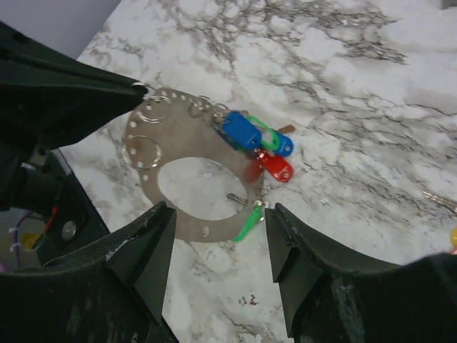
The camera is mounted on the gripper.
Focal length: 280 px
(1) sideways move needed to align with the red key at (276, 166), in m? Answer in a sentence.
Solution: My estimate is 0.055 m to the right.
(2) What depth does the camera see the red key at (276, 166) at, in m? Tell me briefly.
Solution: Approximately 0.297 m.
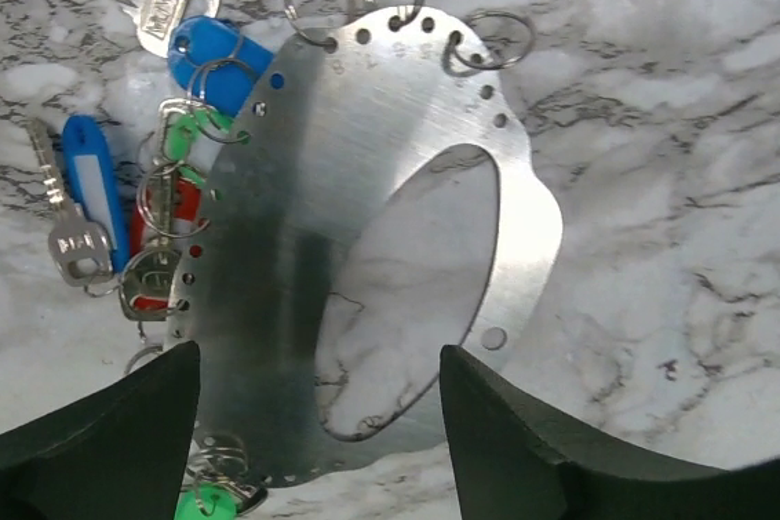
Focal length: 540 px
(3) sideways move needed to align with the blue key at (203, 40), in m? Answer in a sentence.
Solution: My estimate is 0.034 m to the left.
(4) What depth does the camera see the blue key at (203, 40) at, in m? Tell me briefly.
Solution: Approximately 0.154 m.
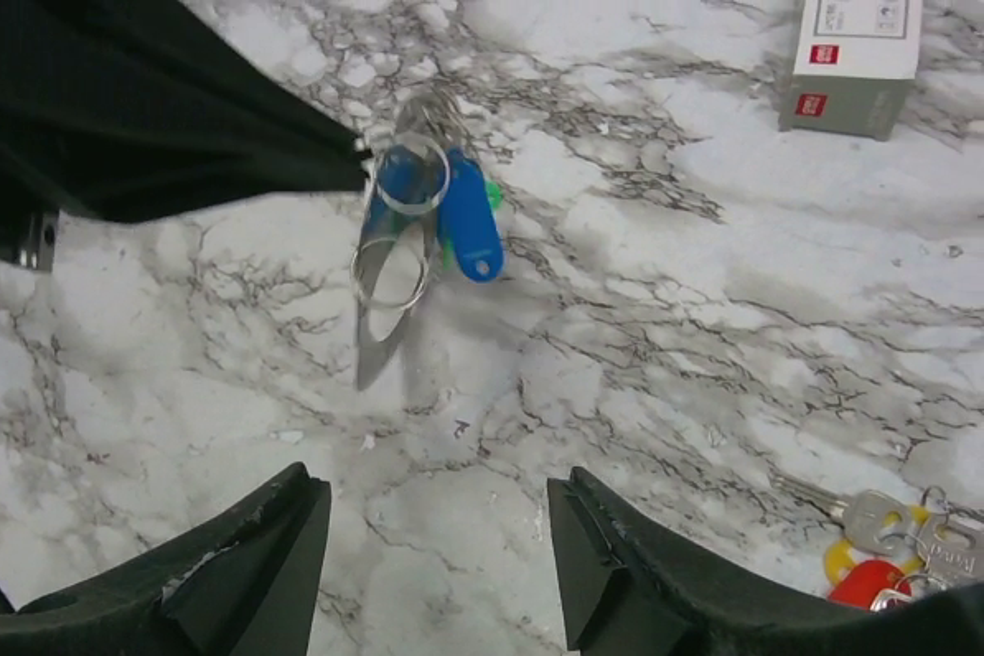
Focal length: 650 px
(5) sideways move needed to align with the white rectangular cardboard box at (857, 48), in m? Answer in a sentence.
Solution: My estimate is 0.202 m to the right.
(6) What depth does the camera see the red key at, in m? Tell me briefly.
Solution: Approximately 0.244 m.
